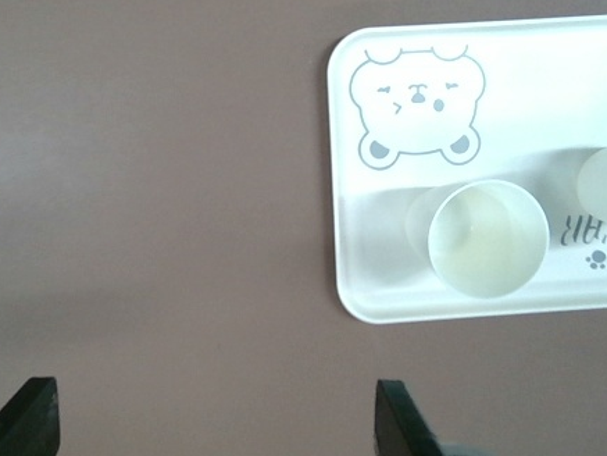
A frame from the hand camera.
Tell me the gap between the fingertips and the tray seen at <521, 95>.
approximately 35.5 cm

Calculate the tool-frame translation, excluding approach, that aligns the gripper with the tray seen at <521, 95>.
right 21.6 cm, up 12.4 cm

